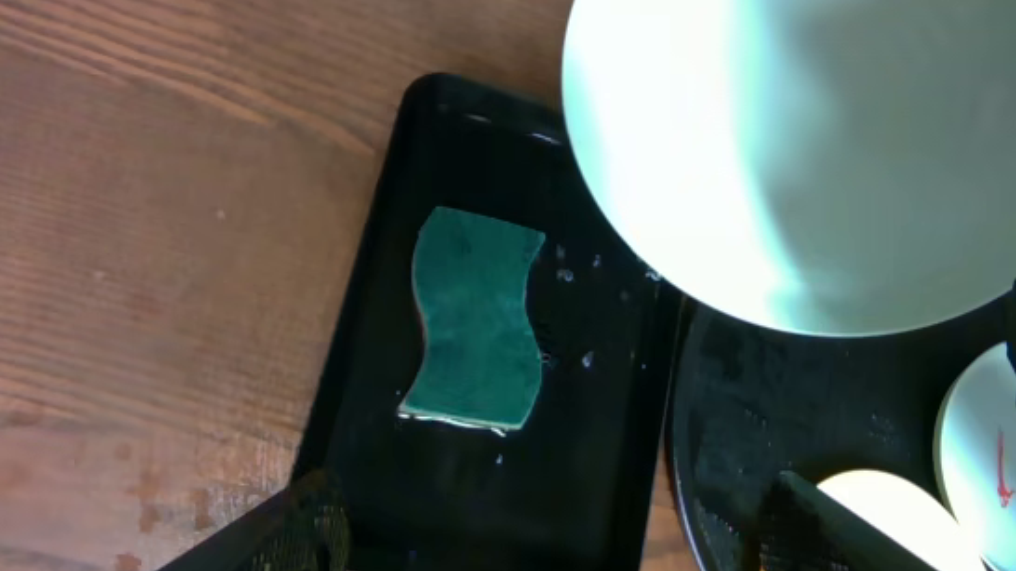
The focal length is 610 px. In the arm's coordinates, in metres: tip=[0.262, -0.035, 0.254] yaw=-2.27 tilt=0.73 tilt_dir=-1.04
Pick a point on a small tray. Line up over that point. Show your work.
Small tray: at (376, 458)
Spot straight below the gripper: (419, 446)
Error right in the picture: about -0.023 m
Error up in the picture: about -0.007 m
Picture right, in the arm's axes = (cos(yaw), sin(yaw)) = (cos(-2.27), sin(-2.27)) = (-0.644, -0.765)
Picture up, in the arm's axes = (-sin(yaw), cos(yaw)) = (0.765, -0.644)
Move = error right * picture right + error up * picture up = -0.023 * (-0.644, -0.765) + (-0.007) * (0.765, -0.644) = (0.009, 0.022) m
Goal = tip + move = (0.262, -0.035) + (0.009, 0.022) = (0.271, -0.013) m
Length of the move = sqrt(0.009^2 + 0.022^2) = 0.024 m
Lined up to begin with (within 0.02 m)? 0.024 >= 0.02, so no
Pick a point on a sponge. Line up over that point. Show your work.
Sponge: at (481, 318)
Spot straight below the gripper: (419, 446)
Error right in the picture: about 0.030 m
Error up in the picture: about 0.071 m
Picture right, in the arm's axes = (cos(yaw), sin(yaw)) = (cos(-2.27), sin(-2.27)) = (-0.644, -0.765)
Picture up, in the arm's axes = (-sin(yaw), cos(yaw)) = (0.765, -0.644)
Move = error right * picture right + error up * picture up = 0.030 * (-0.644, -0.765) + 0.071 * (0.765, -0.644) = (0.035, -0.069) m
Goal = tip + move = (0.262, -0.035) + (0.035, -0.069) = (0.297, -0.104) m
Length of the move = sqrt(0.035^2 + (-0.069)^2) = 0.077 m
Lined up to begin with (within 0.02 m)? 0.077 >= 0.02, so no
